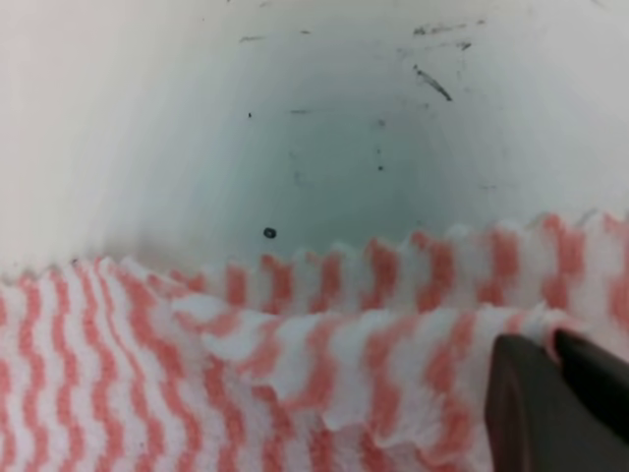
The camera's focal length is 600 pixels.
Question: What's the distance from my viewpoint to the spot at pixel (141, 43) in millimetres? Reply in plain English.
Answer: The spot at pixel (141, 43) is at a depth of 195 mm.

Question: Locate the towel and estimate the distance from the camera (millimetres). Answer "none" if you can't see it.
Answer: (198, 374), 158 mm

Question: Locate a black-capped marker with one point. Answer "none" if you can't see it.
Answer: none

